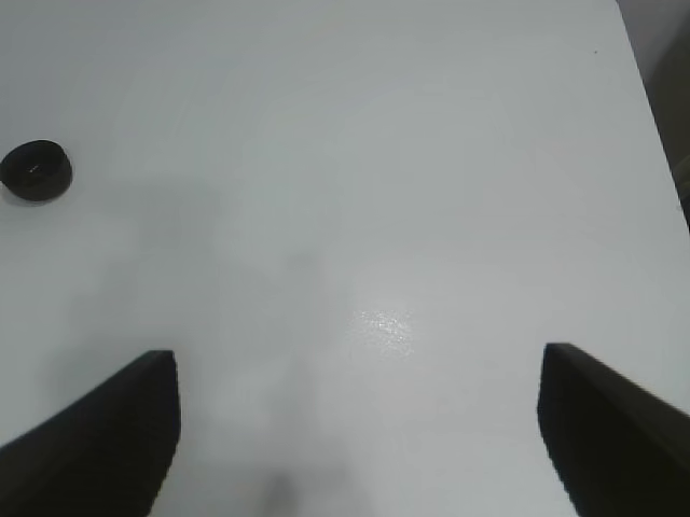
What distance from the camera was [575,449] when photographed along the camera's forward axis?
0.104 metres

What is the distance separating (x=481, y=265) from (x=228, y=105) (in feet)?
0.817

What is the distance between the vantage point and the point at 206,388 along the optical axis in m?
0.346

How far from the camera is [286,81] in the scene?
1.567 ft

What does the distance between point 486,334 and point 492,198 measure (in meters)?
0.113

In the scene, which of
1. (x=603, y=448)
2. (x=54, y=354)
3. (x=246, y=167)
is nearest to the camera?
(x=603, y=448)

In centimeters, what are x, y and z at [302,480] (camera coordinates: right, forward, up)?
(-2.5, 32.2, -14.3)

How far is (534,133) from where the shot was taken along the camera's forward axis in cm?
46.0

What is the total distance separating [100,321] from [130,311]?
20 mm

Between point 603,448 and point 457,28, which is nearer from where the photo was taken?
point 603,448

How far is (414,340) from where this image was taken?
1.204 feet

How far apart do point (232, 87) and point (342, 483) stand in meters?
0.329

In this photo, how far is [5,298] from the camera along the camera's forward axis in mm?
369

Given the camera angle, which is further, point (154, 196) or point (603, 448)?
point (154, 196)

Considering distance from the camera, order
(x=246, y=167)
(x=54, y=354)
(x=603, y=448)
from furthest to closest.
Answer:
(x=246, y=167), (x=54, y=354), (x=603, y=448)

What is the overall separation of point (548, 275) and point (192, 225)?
26.5cm

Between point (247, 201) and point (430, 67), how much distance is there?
21.4 centimetres

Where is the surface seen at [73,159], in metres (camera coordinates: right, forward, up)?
(-0.213, 0.427, 0.063)

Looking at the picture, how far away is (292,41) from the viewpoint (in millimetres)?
502

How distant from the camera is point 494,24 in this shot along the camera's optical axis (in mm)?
524

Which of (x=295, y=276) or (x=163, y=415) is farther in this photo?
(x=295, y=276)

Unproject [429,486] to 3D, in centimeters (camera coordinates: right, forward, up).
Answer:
(5.0, 32.4, -14.7)

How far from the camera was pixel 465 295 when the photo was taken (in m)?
0.385
